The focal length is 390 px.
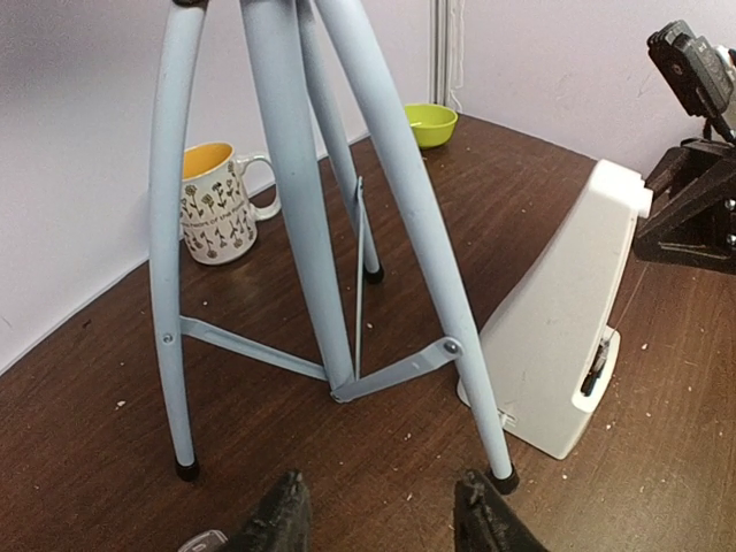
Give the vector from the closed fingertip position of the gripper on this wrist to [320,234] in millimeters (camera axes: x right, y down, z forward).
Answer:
(-28, -77, 81)

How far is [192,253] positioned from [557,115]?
0.675m

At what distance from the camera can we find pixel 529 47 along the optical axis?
597 mm

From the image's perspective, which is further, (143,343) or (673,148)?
(143,343)

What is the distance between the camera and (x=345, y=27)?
9.5 cm

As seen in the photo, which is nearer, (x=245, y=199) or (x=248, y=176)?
(x=245, y=199)

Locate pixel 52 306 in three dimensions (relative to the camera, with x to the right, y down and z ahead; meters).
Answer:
(-0.413, 0.024, 0.371)

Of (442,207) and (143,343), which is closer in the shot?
(143,343)

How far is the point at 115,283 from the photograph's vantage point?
16.46 inches

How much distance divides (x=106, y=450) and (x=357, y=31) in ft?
1.192

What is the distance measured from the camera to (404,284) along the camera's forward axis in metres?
0.390

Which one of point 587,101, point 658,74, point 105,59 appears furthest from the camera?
point 587,101

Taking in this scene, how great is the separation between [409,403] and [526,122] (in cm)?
65.2

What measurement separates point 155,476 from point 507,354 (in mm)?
284

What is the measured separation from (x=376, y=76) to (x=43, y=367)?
47.1cm

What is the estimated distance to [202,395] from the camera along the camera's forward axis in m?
0.309

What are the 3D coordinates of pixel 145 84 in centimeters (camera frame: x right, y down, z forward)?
(-27.6, -24.1, 36.0)

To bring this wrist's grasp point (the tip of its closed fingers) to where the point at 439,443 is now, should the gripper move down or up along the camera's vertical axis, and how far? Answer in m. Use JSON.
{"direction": "down", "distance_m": 0.064}

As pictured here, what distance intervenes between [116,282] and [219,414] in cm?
26.0

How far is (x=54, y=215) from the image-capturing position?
13.34 inches

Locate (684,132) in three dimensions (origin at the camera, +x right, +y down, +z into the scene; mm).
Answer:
(525, -265, 483)

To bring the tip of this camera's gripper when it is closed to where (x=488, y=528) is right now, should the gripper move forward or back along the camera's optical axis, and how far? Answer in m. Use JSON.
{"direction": "back", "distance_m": 0.028}

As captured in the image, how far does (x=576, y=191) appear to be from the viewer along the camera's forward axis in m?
0.507

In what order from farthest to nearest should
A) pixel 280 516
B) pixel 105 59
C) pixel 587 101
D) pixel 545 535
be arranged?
pixel 587 101 > pixel 105 59 > pixel 545 535 > pixel 280 516

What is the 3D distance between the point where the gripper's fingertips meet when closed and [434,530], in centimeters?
17.9

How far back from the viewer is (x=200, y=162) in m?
0.397

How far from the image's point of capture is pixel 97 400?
0.300m
